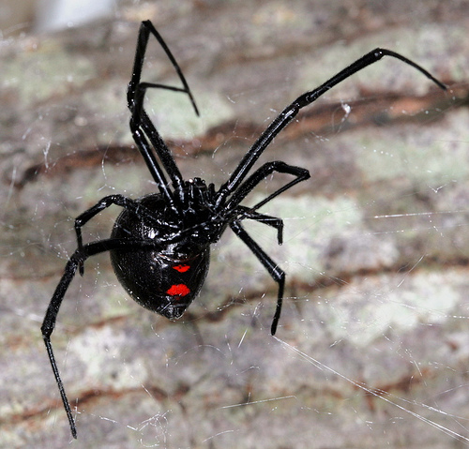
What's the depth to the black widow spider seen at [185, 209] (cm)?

6.3 centimetres.

